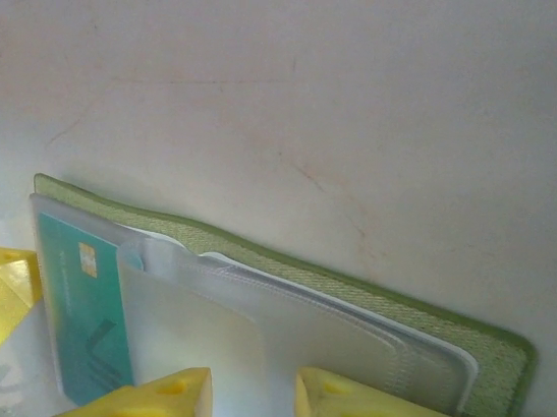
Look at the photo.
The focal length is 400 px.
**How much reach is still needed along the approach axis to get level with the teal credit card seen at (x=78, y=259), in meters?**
Approximately 0.050 meters.

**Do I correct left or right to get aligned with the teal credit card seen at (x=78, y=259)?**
Hmm, left.

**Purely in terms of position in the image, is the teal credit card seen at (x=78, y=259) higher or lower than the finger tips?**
In the image, the teal credit card seen at (x=78, y=259) appears higher than the finger tips.

